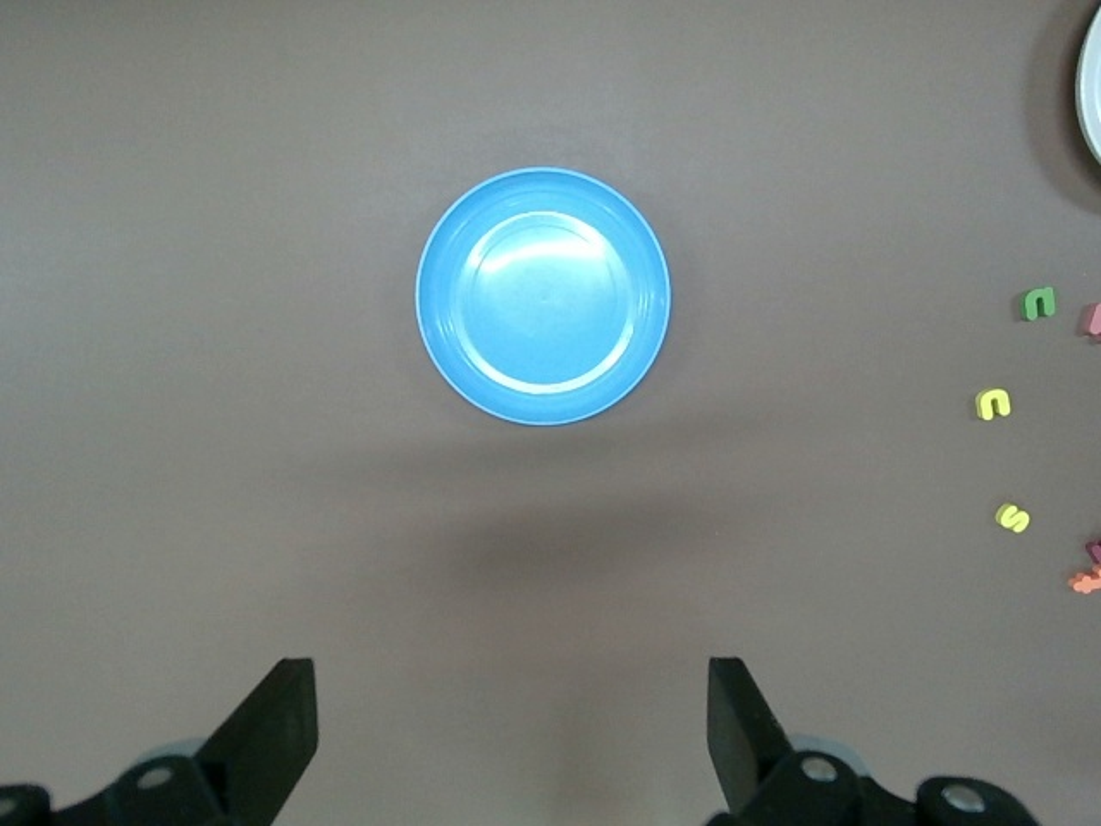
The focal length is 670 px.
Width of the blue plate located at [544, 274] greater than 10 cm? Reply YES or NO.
YES.
